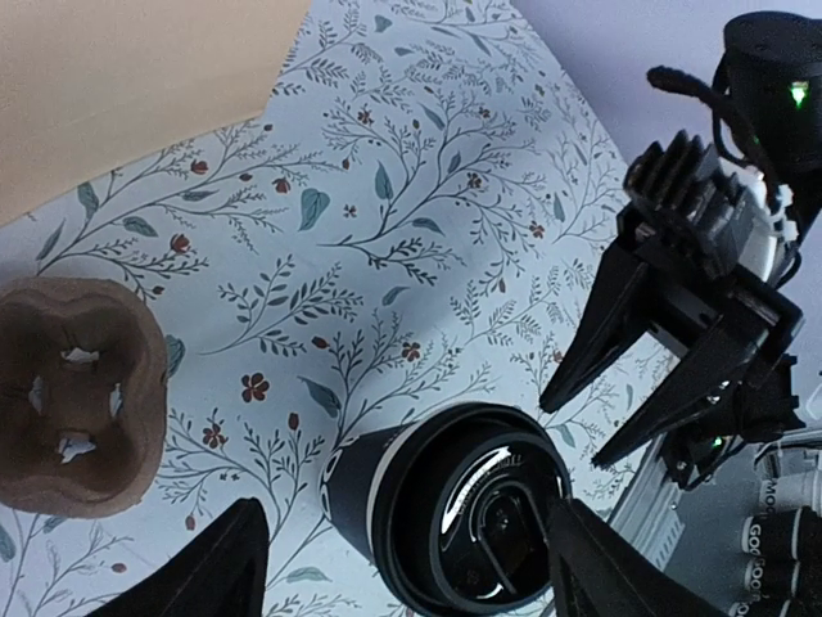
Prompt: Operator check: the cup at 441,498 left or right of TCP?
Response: For the cup at 441,498, it's right.

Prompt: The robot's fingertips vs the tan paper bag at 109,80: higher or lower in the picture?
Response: The robot's fingertips are lower in the picture.

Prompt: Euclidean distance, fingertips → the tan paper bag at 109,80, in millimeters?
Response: The gap is 212 mm.

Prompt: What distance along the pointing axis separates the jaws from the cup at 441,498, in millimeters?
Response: That'd be 27 mm.

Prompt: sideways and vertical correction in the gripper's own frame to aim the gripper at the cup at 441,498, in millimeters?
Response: You'd move 10 mm right and 24 mm down.

